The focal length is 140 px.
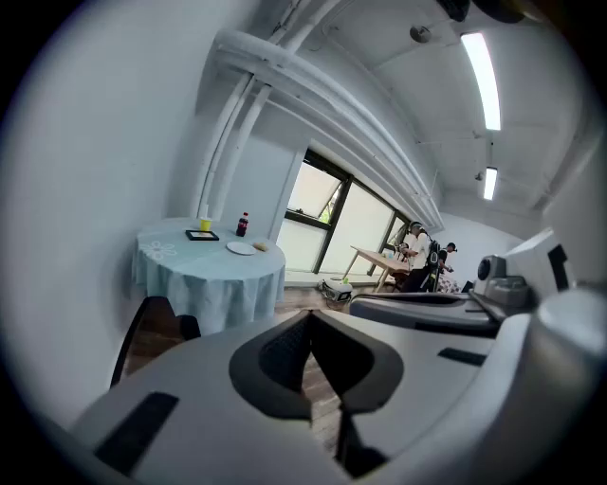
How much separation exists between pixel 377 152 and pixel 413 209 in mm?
2171

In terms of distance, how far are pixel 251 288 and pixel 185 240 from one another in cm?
39.9

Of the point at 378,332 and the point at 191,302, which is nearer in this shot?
the point at 378,332

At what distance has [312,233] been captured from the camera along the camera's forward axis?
213.3 centimetres

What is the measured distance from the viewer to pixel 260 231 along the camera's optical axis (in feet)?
4.77

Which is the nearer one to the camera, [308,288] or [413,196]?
[308,288]

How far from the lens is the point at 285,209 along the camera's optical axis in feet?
4.88

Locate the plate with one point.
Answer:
(241, 248)

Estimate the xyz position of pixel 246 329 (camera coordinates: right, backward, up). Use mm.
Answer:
(-35, -73, -52)

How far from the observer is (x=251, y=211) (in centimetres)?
134.9

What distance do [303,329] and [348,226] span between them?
2.49m

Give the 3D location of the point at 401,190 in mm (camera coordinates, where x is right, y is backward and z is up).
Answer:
(1768, -2280, 930)

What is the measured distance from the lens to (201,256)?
0.50 metres

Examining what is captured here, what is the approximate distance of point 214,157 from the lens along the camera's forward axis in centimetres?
87.9

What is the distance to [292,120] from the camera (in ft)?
3.96

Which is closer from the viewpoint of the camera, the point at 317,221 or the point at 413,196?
the point at 317,221

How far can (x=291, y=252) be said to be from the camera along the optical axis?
207.7 cm

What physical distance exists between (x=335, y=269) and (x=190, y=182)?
247.2 cm
